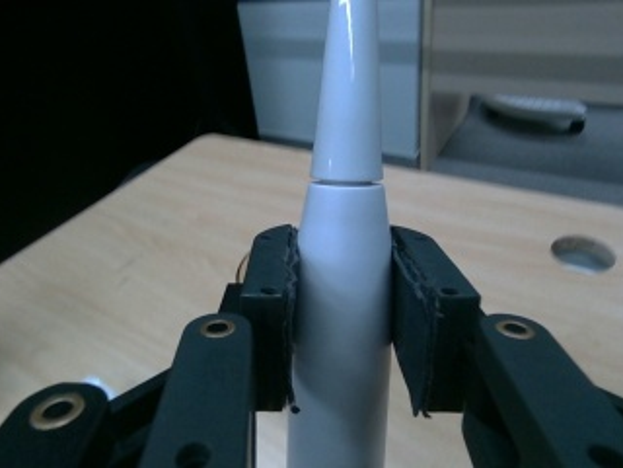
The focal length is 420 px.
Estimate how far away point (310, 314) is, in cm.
9.4
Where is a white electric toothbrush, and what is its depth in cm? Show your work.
Position in the image: (341, 316)
Edge pixels: (300, 232), (388, 236)
Apparent size = √((388 - 300)² + (236 - 232)²) = 88 px
True size ≈ 2.0 cm
Depth = focal length × true size / apparent size = 420 × 2.0 / 88 = 9.5 cm
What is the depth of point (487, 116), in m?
1.785
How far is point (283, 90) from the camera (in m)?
1.704
